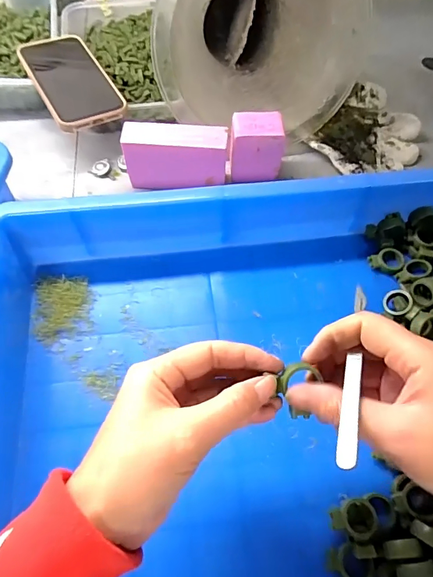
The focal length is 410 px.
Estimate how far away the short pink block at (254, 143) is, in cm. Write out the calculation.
Opposite edges: (257, 112), (257, 182)
Actual size parallel to the image plane ≈ 7.8 cm
Apparent size = 182 − 112 = 70 px
Distance = focal length × actual size ÷ apparent size = 410 × 7.8 ÷ 70 = 45.7 cm
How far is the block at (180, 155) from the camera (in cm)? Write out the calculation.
Opposite edges: (122, 152), (227, 156)
Actual size parallel to the image plane ≈ 11.5 cm
Apparent size = √((227 − 122)² + (156 − 152)²) = 105 px
Distance = focal length × actual size ÷ apparent size = 410 × 11.5 ÷ 105 = 44.9 cm
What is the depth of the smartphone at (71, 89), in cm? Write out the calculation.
Opposite edges: (46, 39), (99, 125)
Actual size parallel to the image plane ≈ 11.5 cm
Apparent size = √((99 − 46)² + (125 − 39)²) = 101 px
Distance = focal length × actual size ÷ apparent size = 410 × 11.5 ÷ 101 = 46.7 cm
